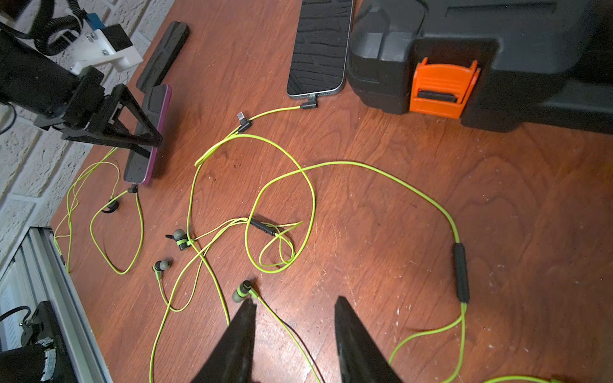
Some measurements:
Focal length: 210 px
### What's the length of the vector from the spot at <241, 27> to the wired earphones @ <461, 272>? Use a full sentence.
Taking depth into account, the spot at <241, 27> and the wired earphones @ <461, 272> are 39.9 centimeters apart.

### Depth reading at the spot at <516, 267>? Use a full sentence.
The distance between the camera and the spot at <516, 267> comes out to 14.2 centimeters.

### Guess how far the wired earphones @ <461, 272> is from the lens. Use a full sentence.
The distance between the camera and the wired earphones @ <461, 272> comes out to 14.7 centimeters.

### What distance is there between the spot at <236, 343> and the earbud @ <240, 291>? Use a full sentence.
The Euclidean distance from the spot at <236, 343> to the earbud @ <240, 291> measures 15.5 centimeters.

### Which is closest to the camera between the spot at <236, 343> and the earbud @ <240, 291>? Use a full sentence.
Between the spot at <236, 343> and the earbud @ <240, 291>, the one more in the foreground is the spot at <236, 343>.

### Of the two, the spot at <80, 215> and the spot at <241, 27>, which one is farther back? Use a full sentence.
Seen from the camera, of the spot at <80, 215> and the spot at <241, 27> the further one is the spot at <80, 215>.

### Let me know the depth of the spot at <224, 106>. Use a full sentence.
The z-distance from the camera to the spot at <224, 106> is 30.5 centimeters.

